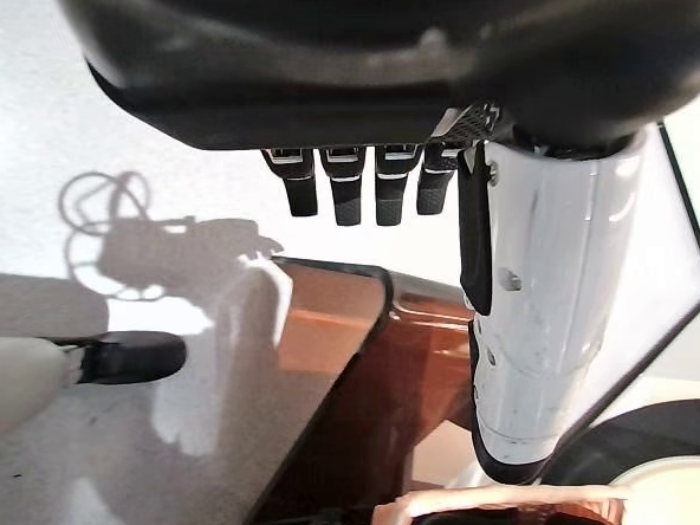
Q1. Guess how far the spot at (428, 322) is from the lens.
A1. Approximately 272 millimetres

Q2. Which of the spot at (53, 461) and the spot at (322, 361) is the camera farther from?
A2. The spot at (322, 361)

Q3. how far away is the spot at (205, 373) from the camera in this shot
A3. Approximately 515 millimetres

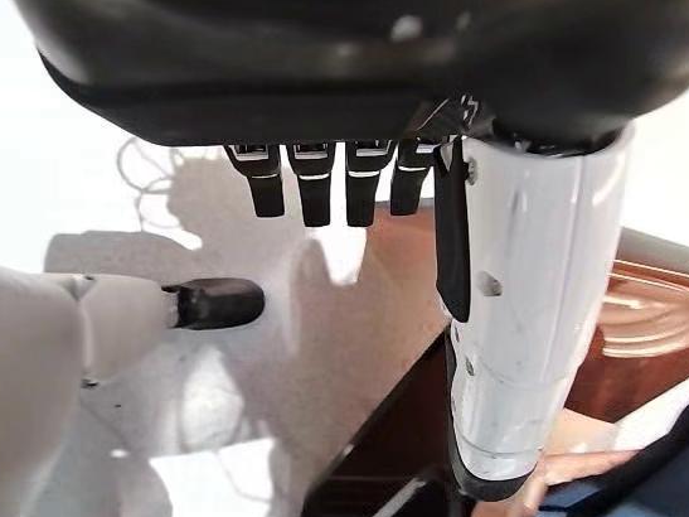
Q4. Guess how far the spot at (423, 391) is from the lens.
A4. Approximately 319 millimetres

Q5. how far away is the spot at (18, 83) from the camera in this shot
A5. Approximately 453 millimetres

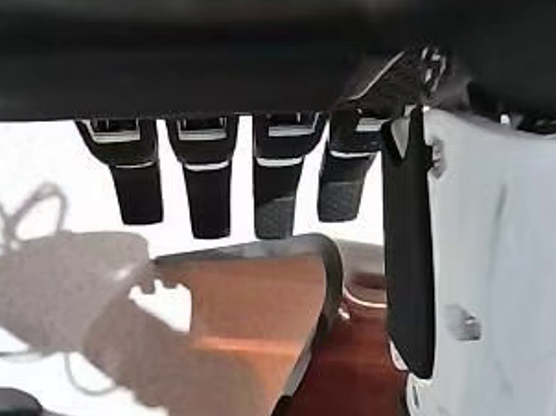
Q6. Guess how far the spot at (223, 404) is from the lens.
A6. Approximately 535 millimetres

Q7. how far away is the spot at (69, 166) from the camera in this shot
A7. Approximately 544 millimetres

